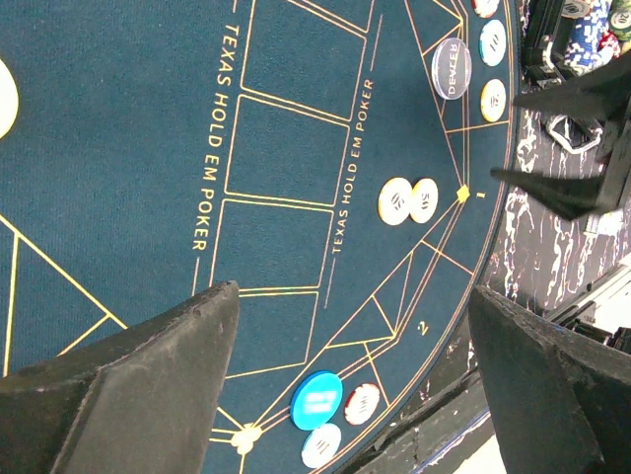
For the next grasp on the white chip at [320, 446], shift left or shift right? Left, that's it.
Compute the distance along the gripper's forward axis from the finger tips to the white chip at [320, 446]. 17 mm from the fingertips.
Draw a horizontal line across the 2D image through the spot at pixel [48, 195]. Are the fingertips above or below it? In the 2D image, the fingertips are below the spot at pixel [48, 195].
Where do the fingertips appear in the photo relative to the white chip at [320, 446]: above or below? The fingertips appear above the white chip at [320, 446] in the photo.
